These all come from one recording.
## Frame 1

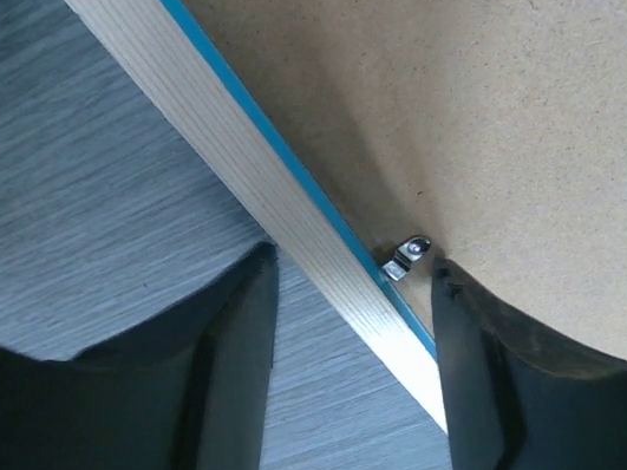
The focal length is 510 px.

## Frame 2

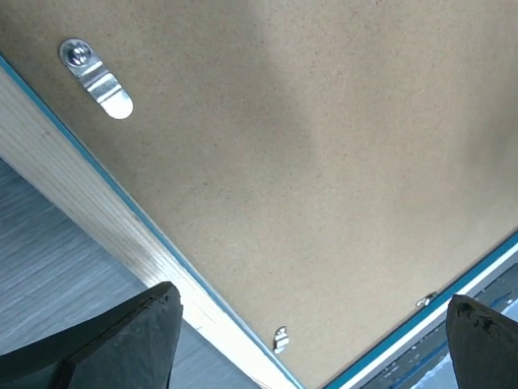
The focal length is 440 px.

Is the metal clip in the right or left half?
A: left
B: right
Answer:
A
